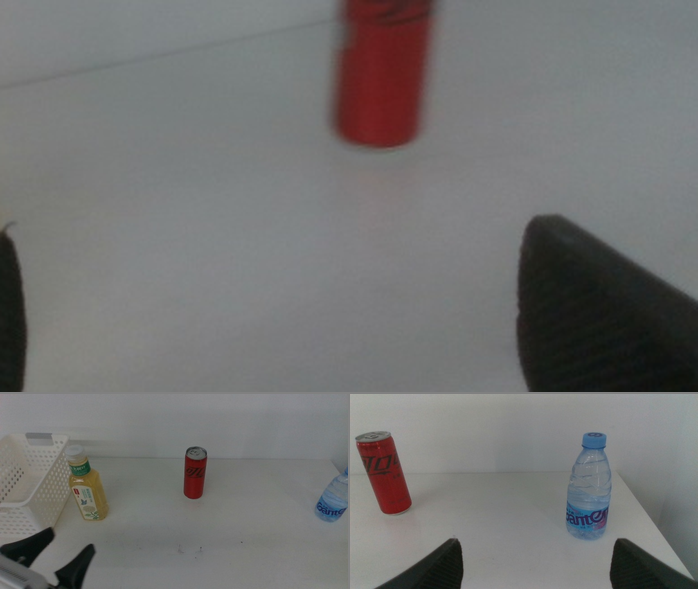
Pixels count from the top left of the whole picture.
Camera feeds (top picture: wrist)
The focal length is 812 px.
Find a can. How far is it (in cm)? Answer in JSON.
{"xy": [389, 16], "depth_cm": 43.9}
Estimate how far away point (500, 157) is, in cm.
47.7
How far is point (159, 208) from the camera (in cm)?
44.2
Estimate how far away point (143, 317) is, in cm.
36.9
